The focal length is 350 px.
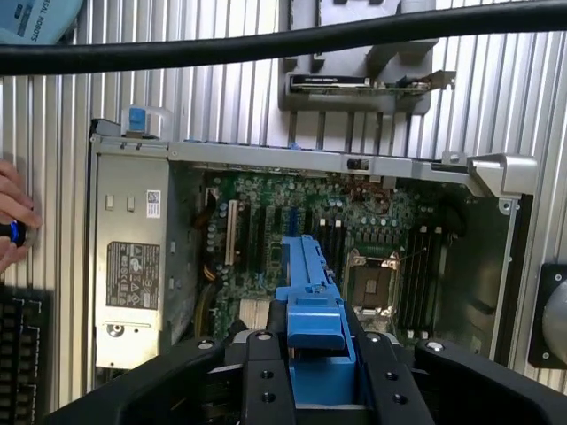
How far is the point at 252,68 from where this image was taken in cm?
47.1

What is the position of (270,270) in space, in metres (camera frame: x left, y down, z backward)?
(0.017, 0.075, -0.484)

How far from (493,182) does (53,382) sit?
64.6 centimetres

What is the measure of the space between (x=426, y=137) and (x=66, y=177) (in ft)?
1.669

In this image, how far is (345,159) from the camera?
319 mm

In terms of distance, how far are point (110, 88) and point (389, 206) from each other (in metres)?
0.412

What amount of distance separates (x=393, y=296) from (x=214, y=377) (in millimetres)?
432

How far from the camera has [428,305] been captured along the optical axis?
488 mm

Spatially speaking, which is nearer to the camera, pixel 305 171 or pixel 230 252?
pixel 305 171

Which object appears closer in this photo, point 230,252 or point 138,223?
point 138,223

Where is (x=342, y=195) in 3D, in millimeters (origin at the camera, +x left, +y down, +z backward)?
(-80, -29, -474)

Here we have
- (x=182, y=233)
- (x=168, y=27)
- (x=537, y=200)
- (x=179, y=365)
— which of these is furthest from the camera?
(x=537, y=200)

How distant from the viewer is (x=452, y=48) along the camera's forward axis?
47.3 centimetres

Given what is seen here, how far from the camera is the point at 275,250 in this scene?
48.2 cm

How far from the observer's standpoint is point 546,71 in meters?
0.478

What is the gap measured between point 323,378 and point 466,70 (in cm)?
50.8

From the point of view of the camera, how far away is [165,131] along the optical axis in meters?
0.476

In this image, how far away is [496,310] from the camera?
337 millimetres

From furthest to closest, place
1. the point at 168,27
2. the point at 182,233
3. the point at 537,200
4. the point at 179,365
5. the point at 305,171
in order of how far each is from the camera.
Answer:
the point at 537,200 → the point at 168,27 → the point at 182,233 → the point at 305,171 → the point at 179,365

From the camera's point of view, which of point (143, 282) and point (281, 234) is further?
point (281, 234)

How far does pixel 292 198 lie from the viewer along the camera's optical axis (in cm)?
47.4

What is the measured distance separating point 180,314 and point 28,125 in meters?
0.344

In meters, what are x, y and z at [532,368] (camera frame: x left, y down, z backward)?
(-0.380, 0.233, -0.526)
